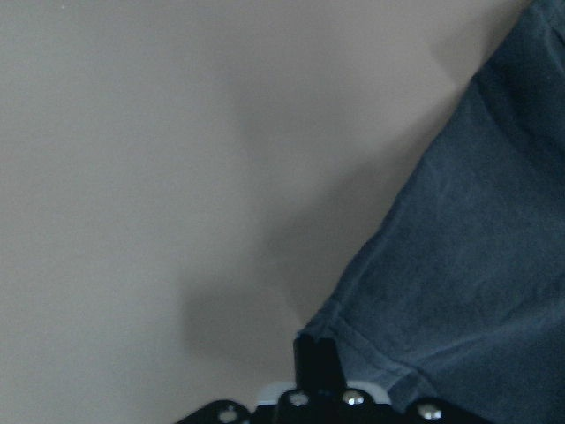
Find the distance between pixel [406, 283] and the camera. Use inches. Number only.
7.5
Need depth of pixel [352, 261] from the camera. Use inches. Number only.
7.4
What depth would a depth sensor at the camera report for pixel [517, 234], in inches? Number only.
8.1
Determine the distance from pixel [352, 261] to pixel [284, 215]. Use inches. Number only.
1.5
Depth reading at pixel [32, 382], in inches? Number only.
6.3
